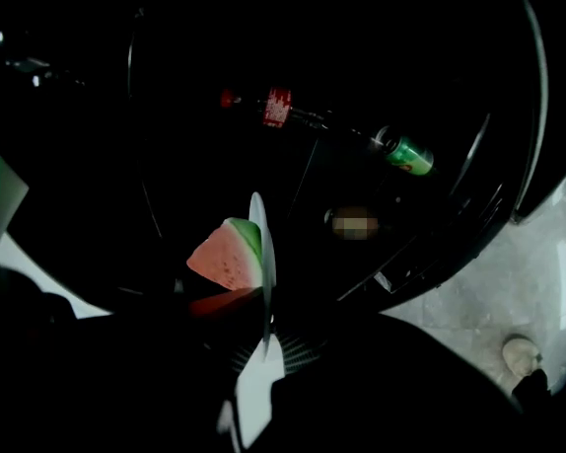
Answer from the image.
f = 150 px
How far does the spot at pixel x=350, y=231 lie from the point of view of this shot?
That's 318 mm.
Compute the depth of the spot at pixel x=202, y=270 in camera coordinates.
Its depth is about 117 mm.
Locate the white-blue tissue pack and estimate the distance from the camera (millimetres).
The camera can't see the white-blue tissue pack from here.
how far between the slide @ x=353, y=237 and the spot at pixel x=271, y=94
The camera can't see the slide from here.
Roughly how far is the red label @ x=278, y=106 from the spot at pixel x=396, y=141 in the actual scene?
About 172 mm, straight-line.
